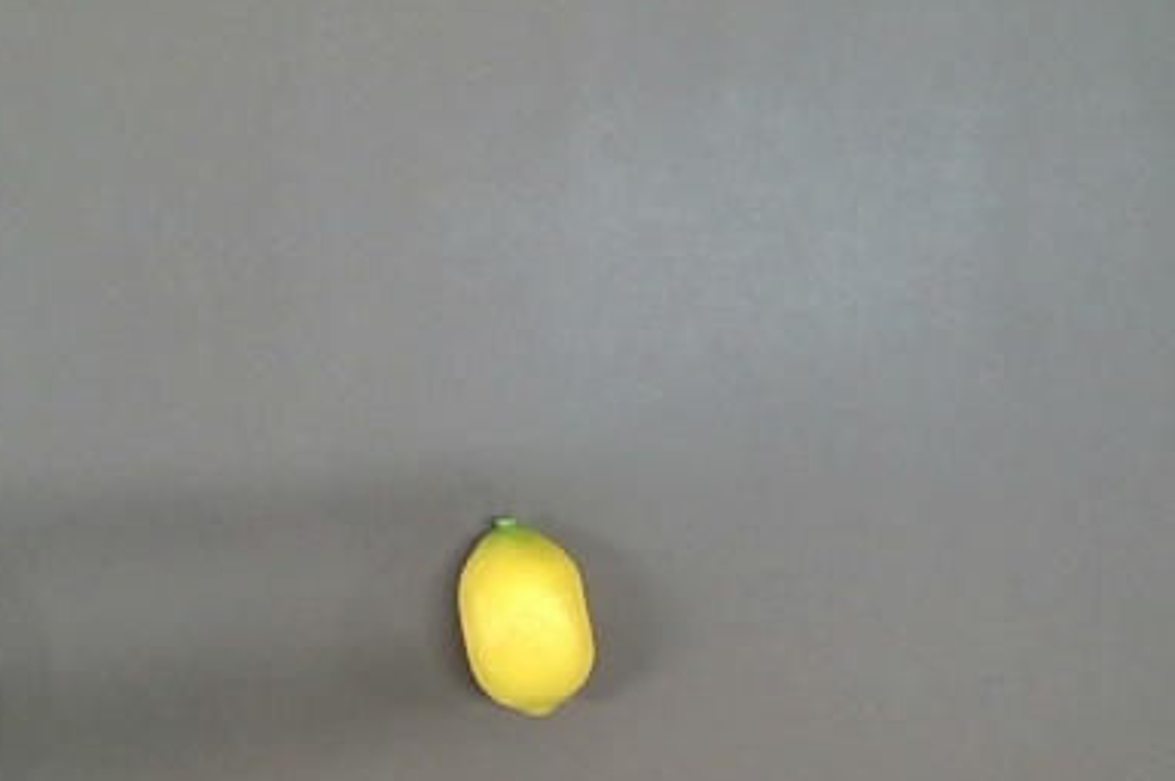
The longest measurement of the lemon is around nine centimetres.
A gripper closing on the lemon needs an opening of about six centimetres.
